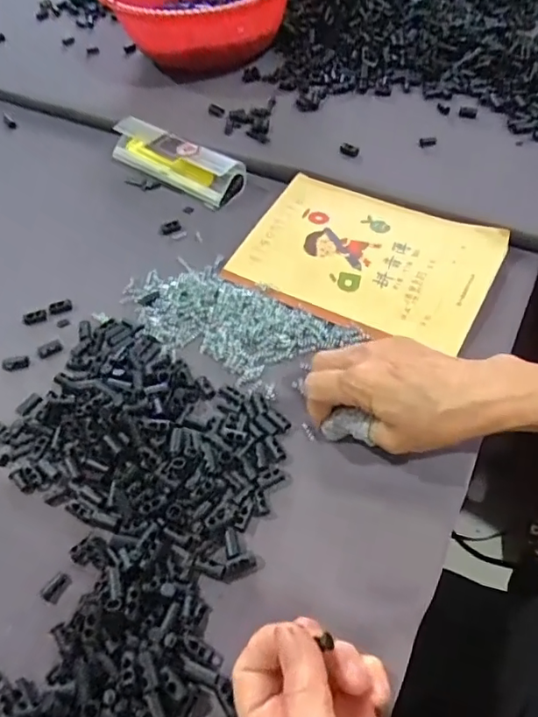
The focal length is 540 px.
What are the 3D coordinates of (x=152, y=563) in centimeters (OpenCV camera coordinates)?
(-6.9, 12.2, 33.1)

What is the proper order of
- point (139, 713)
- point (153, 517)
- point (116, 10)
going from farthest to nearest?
point (116, 10) → point (153, 517) → point (139, 713)

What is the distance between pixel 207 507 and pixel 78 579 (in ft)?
0.282

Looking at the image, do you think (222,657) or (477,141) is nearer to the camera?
(222,657)

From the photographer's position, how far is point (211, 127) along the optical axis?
594mm

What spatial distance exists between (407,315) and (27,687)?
34.3 cm

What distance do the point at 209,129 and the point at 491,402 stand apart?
0.441m

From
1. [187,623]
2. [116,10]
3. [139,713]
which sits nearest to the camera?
[139,713]

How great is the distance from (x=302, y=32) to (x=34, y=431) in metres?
0.564

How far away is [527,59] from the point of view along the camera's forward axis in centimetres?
56.6

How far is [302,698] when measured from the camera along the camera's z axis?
0.240m

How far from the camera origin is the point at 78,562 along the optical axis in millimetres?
346

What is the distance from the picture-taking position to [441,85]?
1.944 ft

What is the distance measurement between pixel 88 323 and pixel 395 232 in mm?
277

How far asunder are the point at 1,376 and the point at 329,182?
0.340m

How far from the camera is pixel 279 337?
1.403 ft

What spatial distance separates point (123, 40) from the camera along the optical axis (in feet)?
2.329

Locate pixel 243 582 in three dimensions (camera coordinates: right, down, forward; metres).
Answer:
(-0.015, 0.134, 0.331)

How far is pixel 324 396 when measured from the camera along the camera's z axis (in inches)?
13.41

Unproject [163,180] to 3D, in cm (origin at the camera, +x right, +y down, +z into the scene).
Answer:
(-10.9, -18.4, 56.2)

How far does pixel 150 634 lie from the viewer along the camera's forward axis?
1.012 feet

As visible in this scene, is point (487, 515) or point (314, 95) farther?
point (487, 515)

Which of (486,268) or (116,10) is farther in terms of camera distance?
(116,10)
